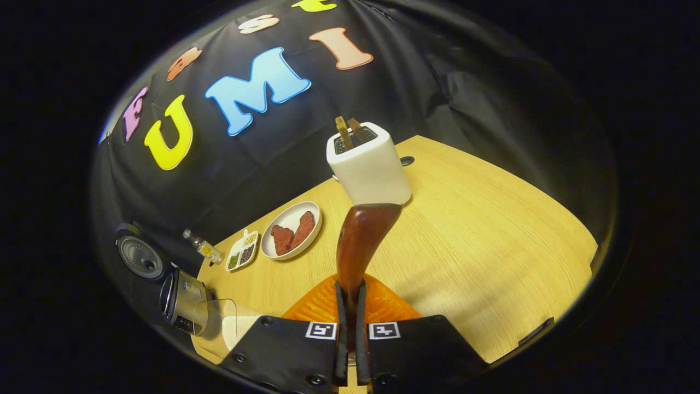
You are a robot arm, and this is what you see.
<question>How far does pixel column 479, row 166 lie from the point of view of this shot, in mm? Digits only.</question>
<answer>329</answer>
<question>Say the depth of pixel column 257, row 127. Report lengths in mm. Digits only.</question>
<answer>508</answer>
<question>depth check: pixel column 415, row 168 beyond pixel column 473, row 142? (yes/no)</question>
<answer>No</answer>
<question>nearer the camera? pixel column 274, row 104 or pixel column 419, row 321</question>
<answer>pixel column 419, row 321</answer>
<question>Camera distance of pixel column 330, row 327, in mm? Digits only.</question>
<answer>63</answer>
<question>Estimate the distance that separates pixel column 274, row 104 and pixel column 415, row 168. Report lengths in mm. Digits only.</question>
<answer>529</answer>
